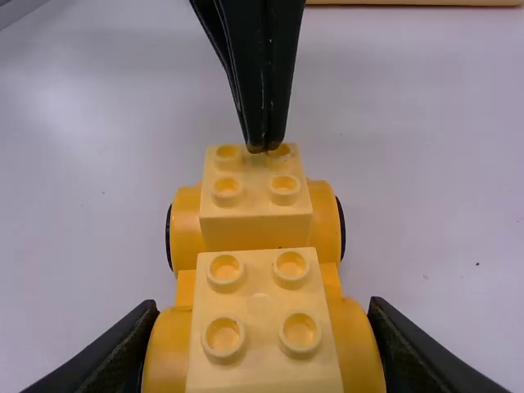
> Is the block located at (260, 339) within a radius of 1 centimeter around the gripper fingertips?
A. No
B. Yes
A.
